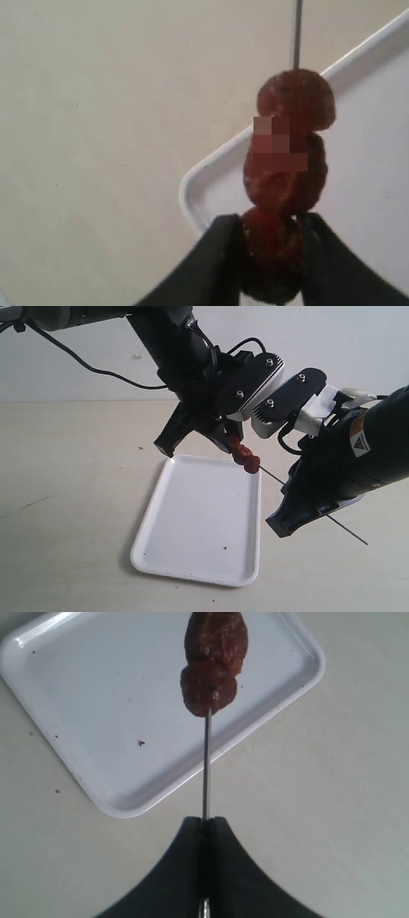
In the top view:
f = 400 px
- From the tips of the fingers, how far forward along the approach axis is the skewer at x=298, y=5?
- Approx. 193 millimeters
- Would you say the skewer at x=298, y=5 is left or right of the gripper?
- Right
